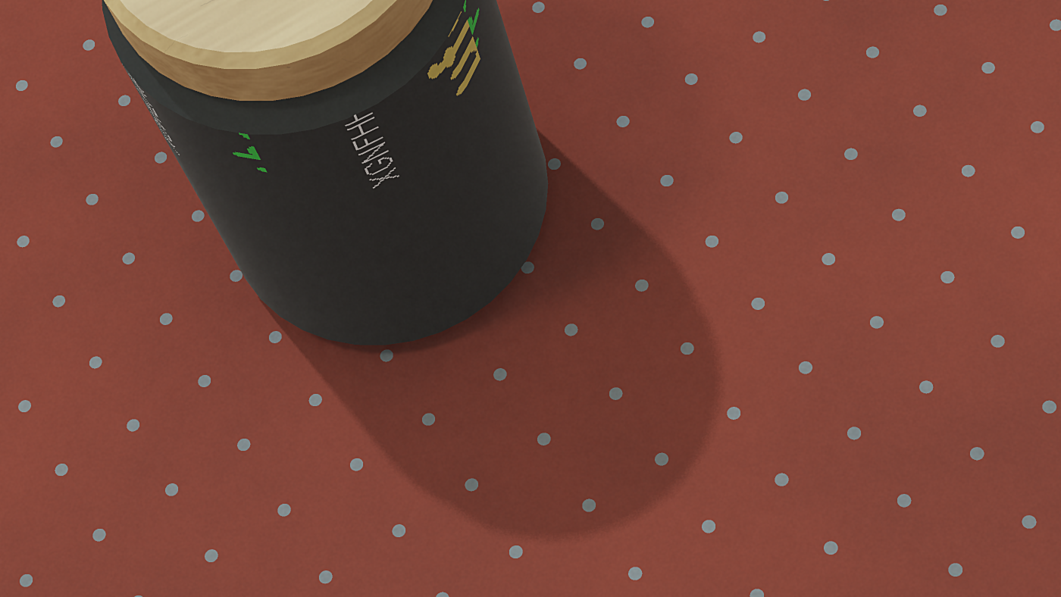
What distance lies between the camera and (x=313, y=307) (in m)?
0.534

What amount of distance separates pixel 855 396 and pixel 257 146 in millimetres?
134

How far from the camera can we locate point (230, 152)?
475mm

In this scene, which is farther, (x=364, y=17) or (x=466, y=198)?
(x=466, y=198)

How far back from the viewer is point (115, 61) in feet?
1.935

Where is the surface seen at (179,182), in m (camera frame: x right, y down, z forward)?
(-0.073, -0.024, 0.575)

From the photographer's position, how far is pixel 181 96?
1.537 ft

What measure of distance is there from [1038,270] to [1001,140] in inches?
1.15

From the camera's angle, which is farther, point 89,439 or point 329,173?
point 89,439

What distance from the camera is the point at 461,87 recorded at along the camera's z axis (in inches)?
19.02

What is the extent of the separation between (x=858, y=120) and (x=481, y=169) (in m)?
0.091

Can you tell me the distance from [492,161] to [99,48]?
0.396 feet

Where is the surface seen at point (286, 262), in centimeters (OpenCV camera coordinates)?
(-4.6, -0.7, 51.6)

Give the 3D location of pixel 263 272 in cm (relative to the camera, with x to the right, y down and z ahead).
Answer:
(-5.1, -0.5, 52.9)

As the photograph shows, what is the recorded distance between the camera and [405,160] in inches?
19.09

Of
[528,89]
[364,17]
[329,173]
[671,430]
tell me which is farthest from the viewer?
[528,89]

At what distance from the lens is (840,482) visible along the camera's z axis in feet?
1.729

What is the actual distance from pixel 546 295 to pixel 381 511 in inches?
2.15

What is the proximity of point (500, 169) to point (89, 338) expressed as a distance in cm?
10.2

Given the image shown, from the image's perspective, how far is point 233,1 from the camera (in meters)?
0.454

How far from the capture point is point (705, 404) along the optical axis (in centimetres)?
53.8

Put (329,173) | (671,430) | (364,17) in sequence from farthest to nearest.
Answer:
(671,430)
(329,173)
(364,17)

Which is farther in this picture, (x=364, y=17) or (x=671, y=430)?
(x=671, y=430)
